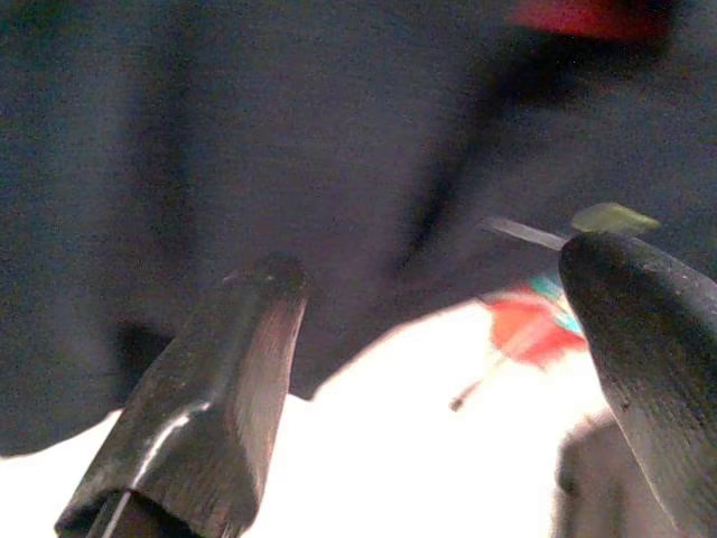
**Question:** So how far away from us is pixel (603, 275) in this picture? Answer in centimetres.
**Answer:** 8.2 cm

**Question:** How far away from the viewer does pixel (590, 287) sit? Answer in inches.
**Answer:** 3.4 in

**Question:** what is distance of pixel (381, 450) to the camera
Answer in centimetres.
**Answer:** 88.6 cm

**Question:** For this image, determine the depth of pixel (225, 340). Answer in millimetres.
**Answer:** 63 mm

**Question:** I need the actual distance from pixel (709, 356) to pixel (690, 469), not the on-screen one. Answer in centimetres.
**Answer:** 1.6 cm

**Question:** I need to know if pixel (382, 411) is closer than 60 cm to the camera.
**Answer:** No

